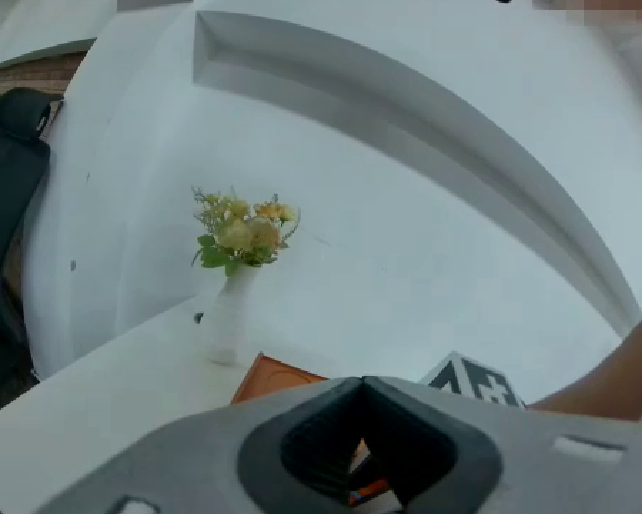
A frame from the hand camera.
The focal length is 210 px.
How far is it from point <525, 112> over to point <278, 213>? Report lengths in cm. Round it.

66

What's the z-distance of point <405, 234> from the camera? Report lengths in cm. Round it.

57

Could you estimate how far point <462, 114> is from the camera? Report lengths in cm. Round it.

42

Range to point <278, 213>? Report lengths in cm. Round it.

40

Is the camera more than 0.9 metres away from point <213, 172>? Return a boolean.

False

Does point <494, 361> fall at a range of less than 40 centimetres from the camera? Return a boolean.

False

